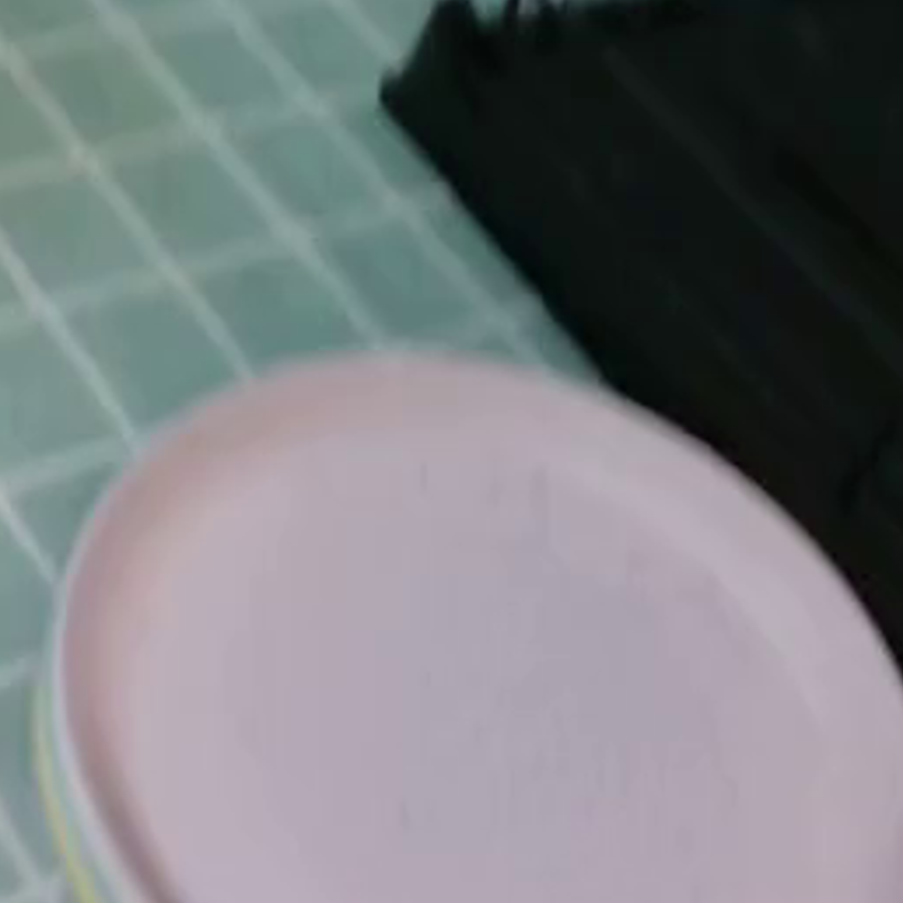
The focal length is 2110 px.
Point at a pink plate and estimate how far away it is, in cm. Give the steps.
Position in the image: (442, 666)
Opposite edges: (54, 661), (887, 661)
Size in the image = 887 - 54 = 833 px
Real size ≈ 19.0 cm
Depth = focal length · real size / size in the image = 2110 · 19.0 / 833 = 48.1 cm
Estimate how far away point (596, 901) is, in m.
0.443
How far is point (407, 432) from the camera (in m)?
0.523
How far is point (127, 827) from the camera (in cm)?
43.1
